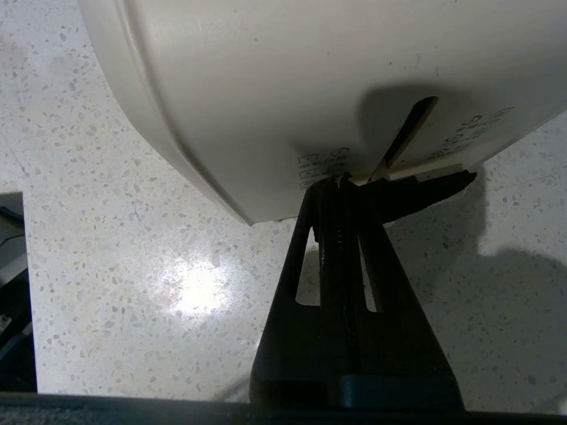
* **estimated depth of the point at (522, 44) (m):** 0.07
* **the point at (103, 180) distance to camera (m):** 0.23
* **depth reading for the point at (293, 316) (m):** 0.08
* **distance from camera to the point at (68, 243) (m):** 0.23
* **camera range to the point at (164, 32) (m):** 0.06
* **sensor-to-point at (222, 143) distance (m):** 0.08
* **estimated depth of the point at (19, 109) (m):** 0.23
